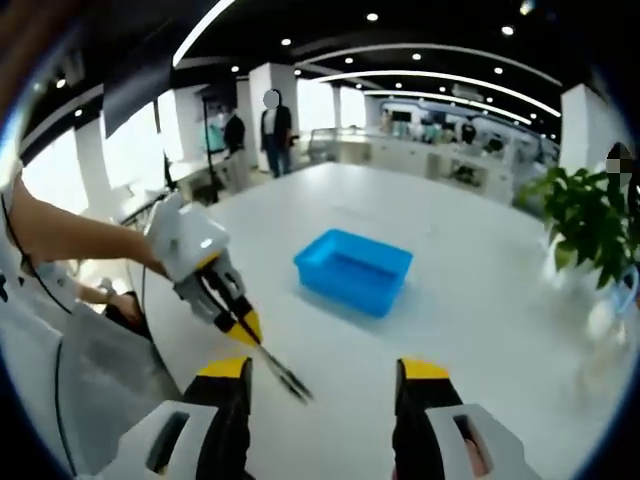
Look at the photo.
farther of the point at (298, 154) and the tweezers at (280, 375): the point at (298, 154)
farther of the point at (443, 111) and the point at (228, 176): the point at (443, 111)
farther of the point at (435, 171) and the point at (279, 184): the point at (435, 171)
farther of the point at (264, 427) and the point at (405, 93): the point at (405, 93)
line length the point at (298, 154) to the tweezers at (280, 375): 2.85 m
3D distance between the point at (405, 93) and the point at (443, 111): 1.05 m
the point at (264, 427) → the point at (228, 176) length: 2.44 m
